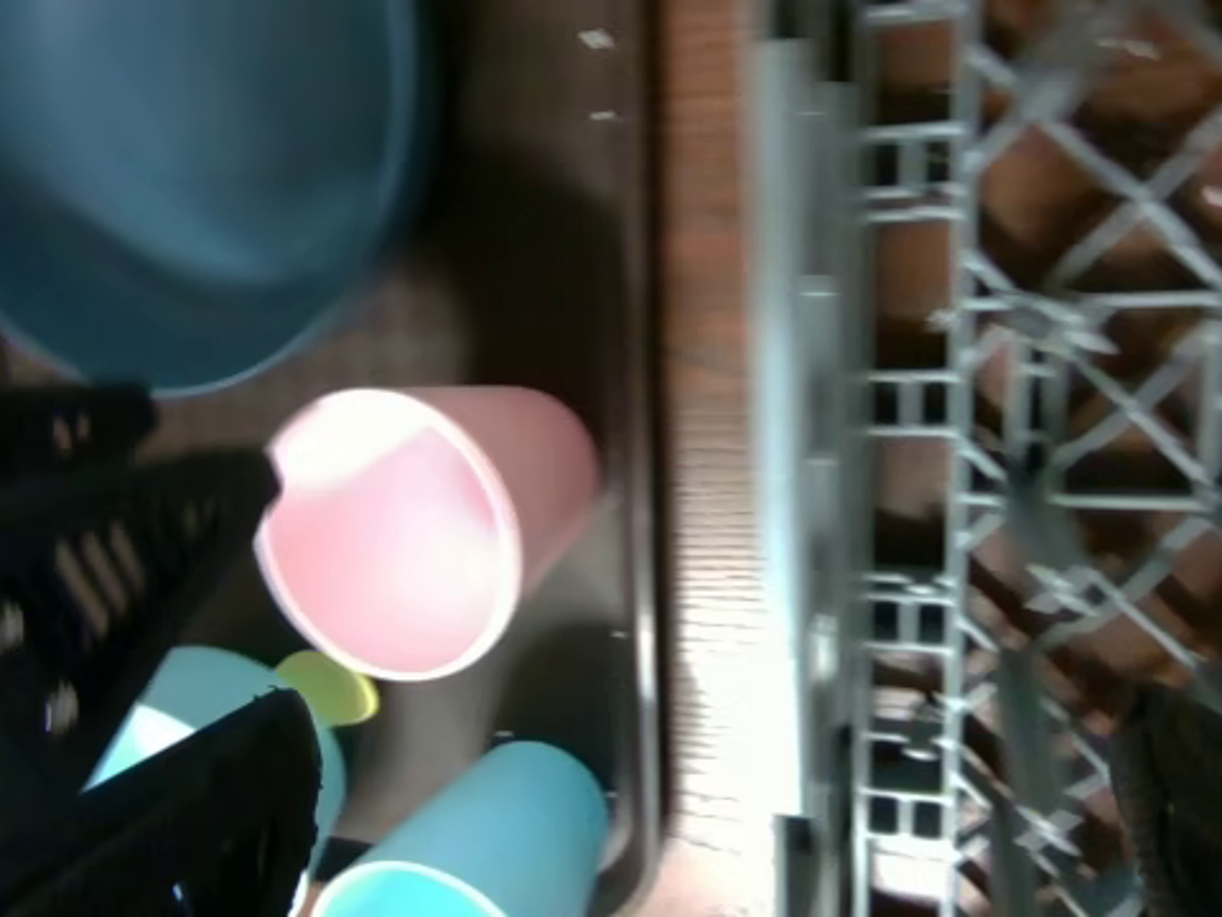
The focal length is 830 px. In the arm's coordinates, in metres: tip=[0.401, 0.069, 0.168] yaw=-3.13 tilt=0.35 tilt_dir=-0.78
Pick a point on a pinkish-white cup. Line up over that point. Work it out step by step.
Pinkish-white cup: at (431, 510)
Spot straight below the gripper: (793, 562)
Error right in the image ≈ -0.124 m
Error up in the image ≈ -0.015 m (measured parallel to the ground, though from here the point appears above the landing spot)
Image right, in the arm's axes = (cos(yaw), sin(yaw)) = (cos(-3.13), sin(-3.13)) = (-1.000, -0.012)
Image up, in the arm's axes = (-sin(yaw), cos(yaw)) = (0.012, -1.000)
Move = error right × image right + error up × image up = -0.124 × (-1.000, -0.012) + (-0.015) × (0.012, -1.000) = (0.124, 0.016) m
Goal = tip + move = (0.401, 0.069) + (0.124, 0.016) = (0.525, 0.085) m
Distance to move = √(0.124² + 0.016²) = 0.125 m
Already lined up (within 0.02 m)? 0.125 ≥ 0.02, so no
